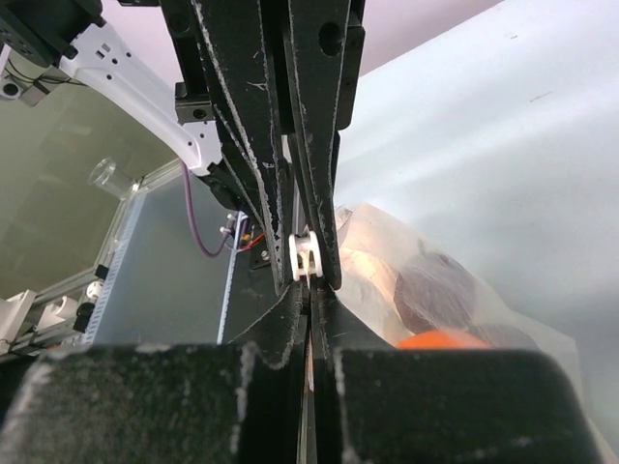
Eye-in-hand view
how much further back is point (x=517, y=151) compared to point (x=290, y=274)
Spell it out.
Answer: Thirty centimetres.
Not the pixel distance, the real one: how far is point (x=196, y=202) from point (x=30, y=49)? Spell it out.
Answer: Forty-three centimetres.
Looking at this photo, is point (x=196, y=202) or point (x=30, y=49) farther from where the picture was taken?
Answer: Point (x=196, y=202).
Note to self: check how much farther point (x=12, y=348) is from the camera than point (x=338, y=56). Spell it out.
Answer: Seventy-four centimetres.
